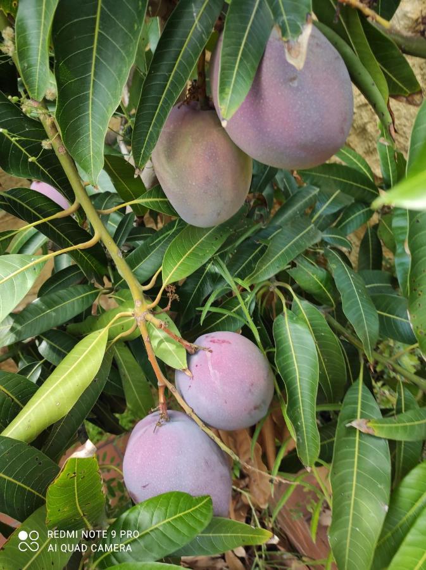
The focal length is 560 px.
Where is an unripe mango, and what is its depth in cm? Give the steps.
Location: (292, 106)
Edge pixels: (244, 151), (340, 57)
Span in pixels = sqrt((340 - 244)**2 + (151 - 57)**2) = 134 px
Physical span ~ 9.3 cm
Depth = focal length * physical span / span in pixels = 560 * 9.3 / 134 = 38.9 cm
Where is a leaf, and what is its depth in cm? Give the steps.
Location: (299, 381)
Edge pixels: (287, 309), (310, 465)
Span in pixels = sqrt((310 - 287)**2 + (465 - 309)**2) = 158 px
Physical span ~ 14.9 cm
Depth = focal length * physical span / span in pixels = 560 * 14.9 / 158 = 52.8 cm
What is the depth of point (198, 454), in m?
0.510
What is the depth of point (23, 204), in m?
0.567
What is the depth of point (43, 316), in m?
0.601
